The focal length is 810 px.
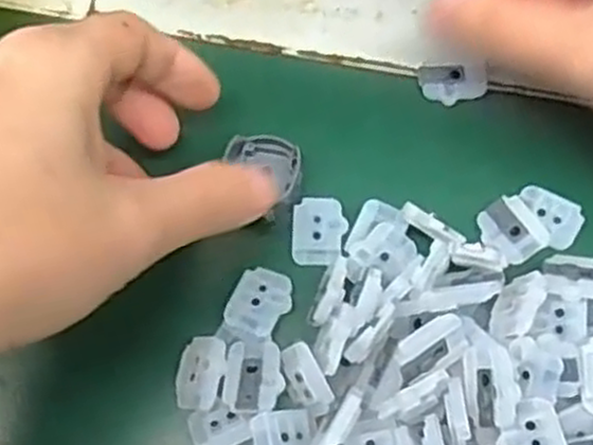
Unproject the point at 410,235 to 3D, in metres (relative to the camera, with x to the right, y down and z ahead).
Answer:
(0.035, 0.004, 0.250)

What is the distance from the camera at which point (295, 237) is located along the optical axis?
0.257 metres

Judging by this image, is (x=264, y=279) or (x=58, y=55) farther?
(x=264, y=279)

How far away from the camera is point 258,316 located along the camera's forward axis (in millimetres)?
247

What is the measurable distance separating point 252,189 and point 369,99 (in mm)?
71

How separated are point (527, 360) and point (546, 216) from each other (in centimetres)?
5.2

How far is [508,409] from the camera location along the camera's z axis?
0.211 m

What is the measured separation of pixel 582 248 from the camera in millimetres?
255

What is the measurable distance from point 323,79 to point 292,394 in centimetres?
11.0

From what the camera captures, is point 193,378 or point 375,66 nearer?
point 193,378

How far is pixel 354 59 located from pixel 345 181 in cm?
4.4

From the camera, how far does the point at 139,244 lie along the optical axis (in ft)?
0.631

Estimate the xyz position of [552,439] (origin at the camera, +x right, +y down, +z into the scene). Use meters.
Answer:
(0.067, 0.057, 0.209)

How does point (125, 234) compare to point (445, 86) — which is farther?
point (445, 86)

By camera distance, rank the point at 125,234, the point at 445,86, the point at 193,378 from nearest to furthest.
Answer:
1. the point at 125,234
2. the point at 193,378
3. the point at 445,86

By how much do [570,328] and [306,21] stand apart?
140mm

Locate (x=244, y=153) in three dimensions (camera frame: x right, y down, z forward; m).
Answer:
(-0.017, -0.023, 0.268)

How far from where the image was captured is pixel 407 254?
9.78 inches

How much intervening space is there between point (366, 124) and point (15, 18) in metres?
0.134

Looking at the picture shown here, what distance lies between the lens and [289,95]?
281 mm

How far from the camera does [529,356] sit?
22.5cm

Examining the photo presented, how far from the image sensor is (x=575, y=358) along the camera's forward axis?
0.223 metres

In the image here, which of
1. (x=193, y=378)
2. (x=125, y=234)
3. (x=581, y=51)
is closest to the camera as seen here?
(x=125, y=234)
